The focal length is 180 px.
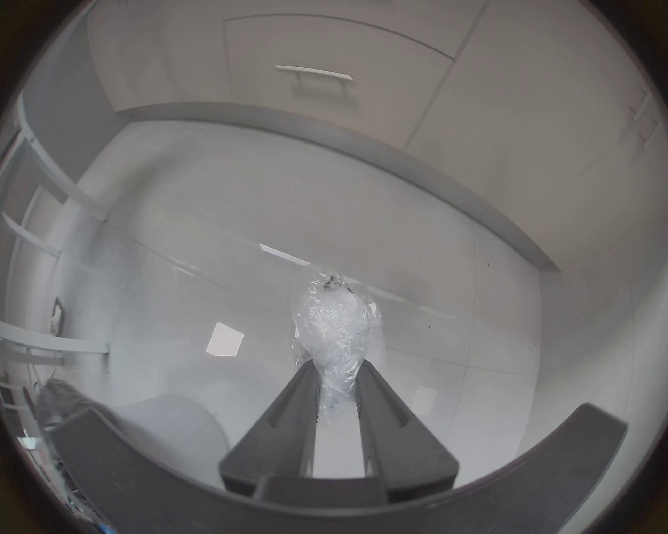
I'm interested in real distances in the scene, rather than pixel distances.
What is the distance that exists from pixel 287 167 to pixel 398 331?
0.47 metres

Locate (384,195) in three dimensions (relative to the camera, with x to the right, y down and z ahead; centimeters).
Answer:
(13.6, -19.4, 45.3)

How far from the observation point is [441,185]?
455mm

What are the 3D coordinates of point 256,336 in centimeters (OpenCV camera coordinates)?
(-13.9, 12.3, 29.7)

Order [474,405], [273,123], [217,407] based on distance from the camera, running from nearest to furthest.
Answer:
[217,407] → [474,405] → [273,123]

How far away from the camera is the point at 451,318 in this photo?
1.243 ft

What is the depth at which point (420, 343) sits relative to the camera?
34.7 cm

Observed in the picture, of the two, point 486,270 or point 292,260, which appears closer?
point 292,260

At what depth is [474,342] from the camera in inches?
14.63

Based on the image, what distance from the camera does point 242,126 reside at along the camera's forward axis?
456 millimetres

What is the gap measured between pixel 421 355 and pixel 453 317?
0.426ft

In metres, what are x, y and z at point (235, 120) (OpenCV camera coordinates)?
(-0.325, -0.484, 0.440)

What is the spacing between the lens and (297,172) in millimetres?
425

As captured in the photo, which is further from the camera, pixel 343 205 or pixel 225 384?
pixel 343 205

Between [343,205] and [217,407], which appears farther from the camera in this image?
[343,205]

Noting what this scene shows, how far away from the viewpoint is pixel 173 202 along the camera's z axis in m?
0.34

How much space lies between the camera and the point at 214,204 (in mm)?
358

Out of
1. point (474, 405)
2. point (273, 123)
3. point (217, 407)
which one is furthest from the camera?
point (273, 123)

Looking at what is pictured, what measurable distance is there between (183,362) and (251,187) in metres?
0.41

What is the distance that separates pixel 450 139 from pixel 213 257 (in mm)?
556

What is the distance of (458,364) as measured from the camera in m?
0.35

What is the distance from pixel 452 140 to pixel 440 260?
28.6cm

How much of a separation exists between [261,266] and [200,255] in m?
0.14
